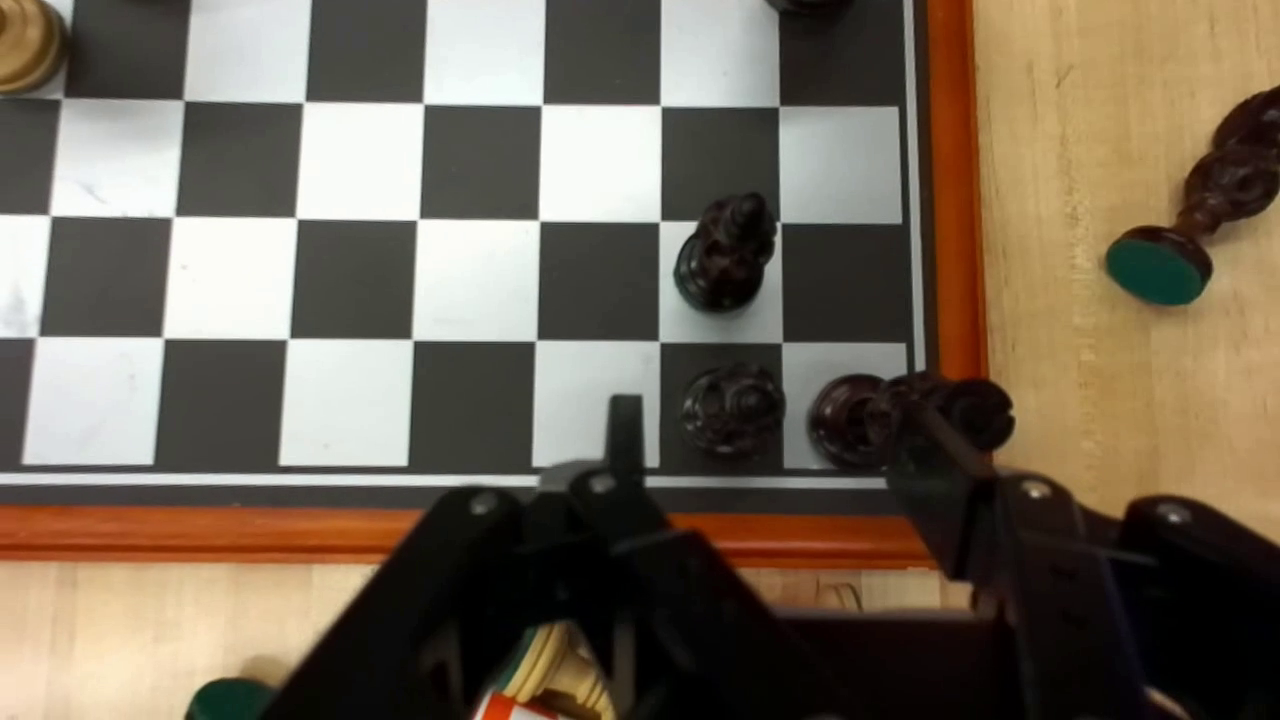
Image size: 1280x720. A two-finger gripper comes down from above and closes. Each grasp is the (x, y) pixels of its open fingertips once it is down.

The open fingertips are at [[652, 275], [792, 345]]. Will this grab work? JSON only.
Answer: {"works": false, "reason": "slips"}

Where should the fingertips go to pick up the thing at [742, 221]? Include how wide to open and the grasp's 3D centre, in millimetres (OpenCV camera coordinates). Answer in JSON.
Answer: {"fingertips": [[658, 219], [796, 289]], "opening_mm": 44, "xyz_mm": [24, -30, 206]}

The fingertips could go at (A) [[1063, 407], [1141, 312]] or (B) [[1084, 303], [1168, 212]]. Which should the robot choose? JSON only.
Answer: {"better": "B", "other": "misses"}

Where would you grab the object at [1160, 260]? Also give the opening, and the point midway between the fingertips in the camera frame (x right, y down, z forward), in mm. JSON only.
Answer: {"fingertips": [[1098, 313], [1176, 222]], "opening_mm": 44, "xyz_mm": [173, -32, 255]}

